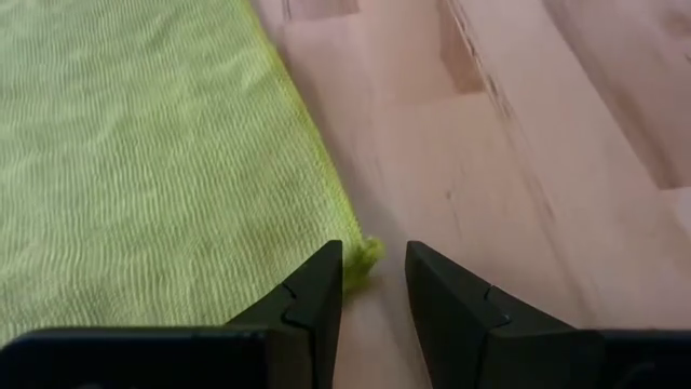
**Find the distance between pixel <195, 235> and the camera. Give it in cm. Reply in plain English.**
The distance from the camera to pixel <195, 235> is 13.0 centimeters.

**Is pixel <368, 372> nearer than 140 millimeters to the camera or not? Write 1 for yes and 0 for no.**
1

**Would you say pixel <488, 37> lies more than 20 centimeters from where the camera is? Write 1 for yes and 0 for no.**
0

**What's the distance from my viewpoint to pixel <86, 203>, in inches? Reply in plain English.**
Pixel <86, 203> has a depth from the camera of 5.5 inches.

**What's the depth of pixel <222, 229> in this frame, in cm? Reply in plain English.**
The camera sees pixel <222, 229> at a depth of 13.1 centimeters.

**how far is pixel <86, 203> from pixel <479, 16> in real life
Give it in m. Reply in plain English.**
Pixel <479, 16> and pixel <86, 203> sit about 0.199 meters from each other.

